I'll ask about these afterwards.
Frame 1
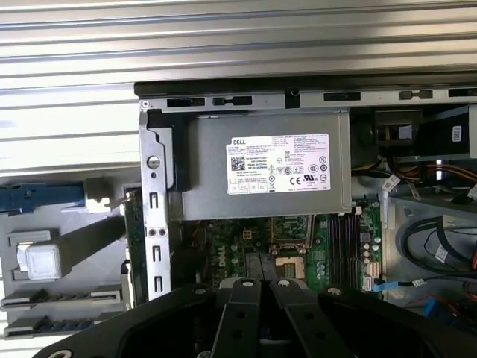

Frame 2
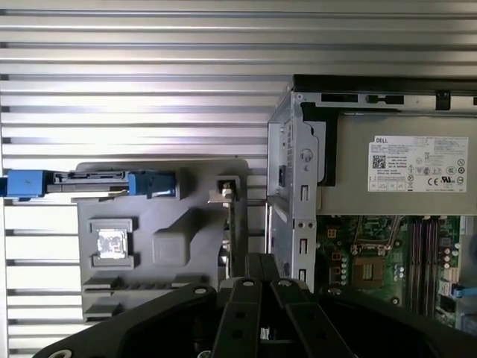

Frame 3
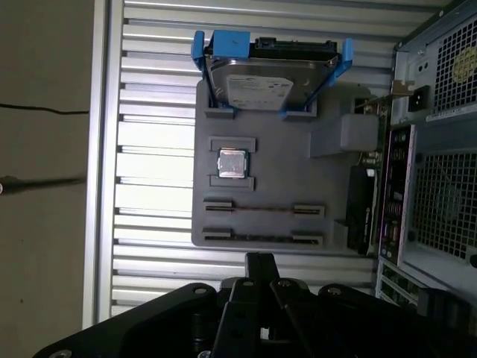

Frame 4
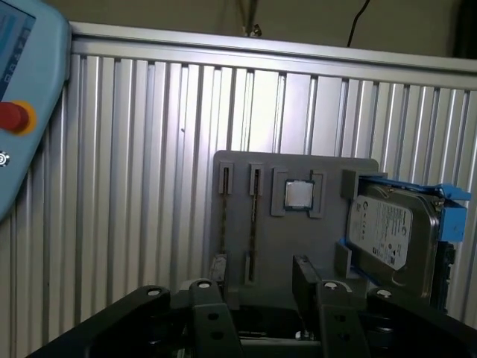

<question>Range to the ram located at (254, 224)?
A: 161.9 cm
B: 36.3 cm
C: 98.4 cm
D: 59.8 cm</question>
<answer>B</answer>
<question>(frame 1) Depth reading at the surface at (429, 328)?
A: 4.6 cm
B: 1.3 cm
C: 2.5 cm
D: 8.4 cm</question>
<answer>D</answer>
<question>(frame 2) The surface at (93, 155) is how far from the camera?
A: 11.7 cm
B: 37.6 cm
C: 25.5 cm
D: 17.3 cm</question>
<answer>B</answer>
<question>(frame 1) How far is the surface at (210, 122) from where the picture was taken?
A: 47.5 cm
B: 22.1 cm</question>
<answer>B</answer>
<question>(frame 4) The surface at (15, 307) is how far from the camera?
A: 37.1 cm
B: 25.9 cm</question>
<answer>A</answer>
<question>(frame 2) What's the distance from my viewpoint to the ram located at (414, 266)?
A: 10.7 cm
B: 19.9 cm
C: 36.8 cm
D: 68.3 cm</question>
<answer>C</answer>
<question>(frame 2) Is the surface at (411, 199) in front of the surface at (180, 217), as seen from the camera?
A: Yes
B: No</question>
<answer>A</answer>
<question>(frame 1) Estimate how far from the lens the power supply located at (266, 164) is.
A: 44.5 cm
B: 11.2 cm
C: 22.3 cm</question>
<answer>C</answer>
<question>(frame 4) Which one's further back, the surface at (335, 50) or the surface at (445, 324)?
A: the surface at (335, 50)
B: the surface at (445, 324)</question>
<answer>A</answer>
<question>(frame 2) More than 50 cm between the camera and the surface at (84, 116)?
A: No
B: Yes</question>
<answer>A</answer>
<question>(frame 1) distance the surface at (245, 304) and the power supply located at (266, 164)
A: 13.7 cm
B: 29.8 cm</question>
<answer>A</answer>
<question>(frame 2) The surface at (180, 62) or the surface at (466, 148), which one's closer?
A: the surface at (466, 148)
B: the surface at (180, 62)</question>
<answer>A</answer>
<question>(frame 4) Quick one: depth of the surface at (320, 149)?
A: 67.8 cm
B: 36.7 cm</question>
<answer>B</answer>
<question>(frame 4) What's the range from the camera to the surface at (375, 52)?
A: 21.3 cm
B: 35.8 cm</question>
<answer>B</answer>
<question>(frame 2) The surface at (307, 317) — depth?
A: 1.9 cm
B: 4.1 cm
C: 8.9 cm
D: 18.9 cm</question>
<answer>C</answer>
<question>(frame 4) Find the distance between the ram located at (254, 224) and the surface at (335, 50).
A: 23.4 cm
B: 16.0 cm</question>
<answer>A</answer>
